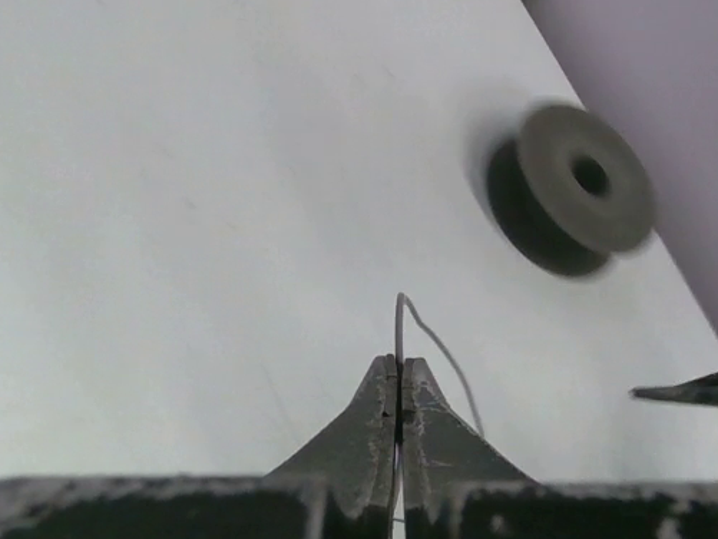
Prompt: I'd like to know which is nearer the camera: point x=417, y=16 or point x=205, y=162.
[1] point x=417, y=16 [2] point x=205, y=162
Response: 2

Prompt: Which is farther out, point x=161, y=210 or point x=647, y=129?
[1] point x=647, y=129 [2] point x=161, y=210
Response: 1

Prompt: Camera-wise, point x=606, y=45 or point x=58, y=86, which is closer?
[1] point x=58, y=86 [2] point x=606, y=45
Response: 1

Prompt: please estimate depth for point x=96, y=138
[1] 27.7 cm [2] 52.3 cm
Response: 2

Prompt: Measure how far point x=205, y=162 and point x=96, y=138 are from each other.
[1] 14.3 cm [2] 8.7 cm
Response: 2

